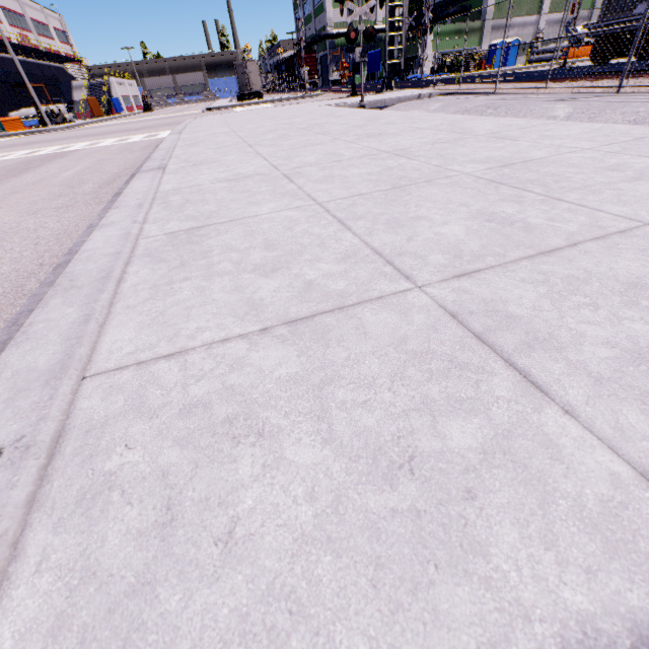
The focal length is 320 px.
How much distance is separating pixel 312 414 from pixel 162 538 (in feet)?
1.35

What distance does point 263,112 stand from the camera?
13.4 metres

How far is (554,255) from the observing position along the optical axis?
1419 mm

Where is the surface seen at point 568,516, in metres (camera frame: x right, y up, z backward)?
(0.46, -0.36, -0.61)

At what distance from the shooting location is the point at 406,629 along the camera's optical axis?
20.2 inches

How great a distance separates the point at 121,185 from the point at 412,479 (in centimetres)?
612

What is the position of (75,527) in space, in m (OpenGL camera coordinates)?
(-0.53, -0.43, -0.69)

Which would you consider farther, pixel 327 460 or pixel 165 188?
pixel 165 188

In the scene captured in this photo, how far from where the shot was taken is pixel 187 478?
0.75 meters

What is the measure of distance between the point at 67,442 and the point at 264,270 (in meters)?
1.00

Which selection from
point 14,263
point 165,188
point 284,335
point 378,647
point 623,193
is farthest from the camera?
point 165,188

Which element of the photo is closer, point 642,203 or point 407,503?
point 407,503

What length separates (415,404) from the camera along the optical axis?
33.8 inches

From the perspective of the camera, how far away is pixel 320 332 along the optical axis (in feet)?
3.76

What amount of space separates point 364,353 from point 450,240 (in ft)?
3.10

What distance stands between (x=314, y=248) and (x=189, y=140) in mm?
6986

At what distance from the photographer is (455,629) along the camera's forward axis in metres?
0.51

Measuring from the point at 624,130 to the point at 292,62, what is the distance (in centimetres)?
7321

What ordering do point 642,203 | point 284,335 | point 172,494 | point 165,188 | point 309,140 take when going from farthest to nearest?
point 309,140 > point 165,188 > point 642,203 > point 284,335 > point 172,494

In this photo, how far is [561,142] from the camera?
3191 millimetres

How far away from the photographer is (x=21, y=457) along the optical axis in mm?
817

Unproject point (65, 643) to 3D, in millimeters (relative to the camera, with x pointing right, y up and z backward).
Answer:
(-431, -531, -540)

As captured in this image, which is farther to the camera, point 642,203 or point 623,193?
point 623,193
